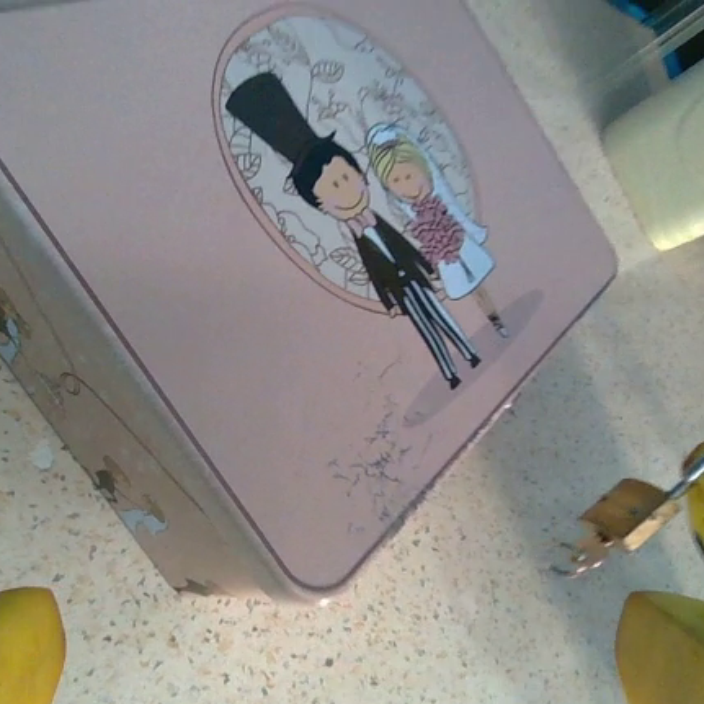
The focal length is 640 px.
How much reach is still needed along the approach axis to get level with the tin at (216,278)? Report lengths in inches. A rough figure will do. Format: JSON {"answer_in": 4}
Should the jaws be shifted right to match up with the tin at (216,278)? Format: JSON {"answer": false}
